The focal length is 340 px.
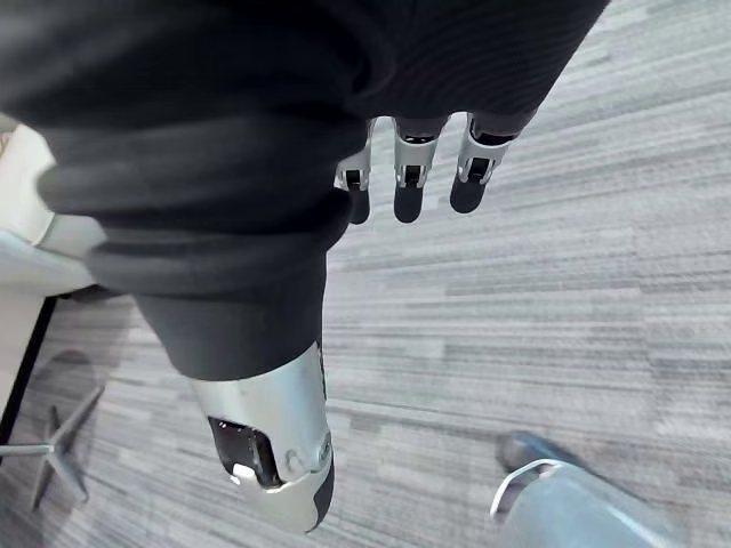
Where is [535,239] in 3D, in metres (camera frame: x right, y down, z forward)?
(0.333, -0.089, 0.641)

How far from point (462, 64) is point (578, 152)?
73.9 centimetres

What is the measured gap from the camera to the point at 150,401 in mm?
1038

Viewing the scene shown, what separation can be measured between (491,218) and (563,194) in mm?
130

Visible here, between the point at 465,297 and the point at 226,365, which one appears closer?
the point at 226,365

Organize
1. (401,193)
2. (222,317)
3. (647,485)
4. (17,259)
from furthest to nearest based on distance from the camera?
(17,259)
(647,485)
(401,193)
(222,317)

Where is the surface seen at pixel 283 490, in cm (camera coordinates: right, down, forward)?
(-1.7, 4.8, 8.2)

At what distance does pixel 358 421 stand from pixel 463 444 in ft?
0.672

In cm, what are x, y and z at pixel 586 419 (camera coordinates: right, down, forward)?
(34.4, 19.8, 51.3)

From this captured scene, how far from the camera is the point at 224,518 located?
29.90 inches

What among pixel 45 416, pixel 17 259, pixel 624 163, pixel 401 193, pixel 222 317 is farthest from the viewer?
pixel 45 416

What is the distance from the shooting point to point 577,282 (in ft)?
1.910

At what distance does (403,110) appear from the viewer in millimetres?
82

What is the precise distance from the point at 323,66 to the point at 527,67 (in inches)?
1.84

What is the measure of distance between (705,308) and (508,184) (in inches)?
14.67

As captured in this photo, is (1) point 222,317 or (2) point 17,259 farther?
(2) point 17,259

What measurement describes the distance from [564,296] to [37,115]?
670mm

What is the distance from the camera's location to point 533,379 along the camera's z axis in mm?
563

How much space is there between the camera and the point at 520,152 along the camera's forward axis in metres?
0.709

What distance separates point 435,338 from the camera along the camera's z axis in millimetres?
665

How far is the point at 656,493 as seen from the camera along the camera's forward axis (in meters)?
0.449

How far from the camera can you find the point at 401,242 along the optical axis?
78.0 centimetres

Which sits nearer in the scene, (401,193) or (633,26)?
(401,193)
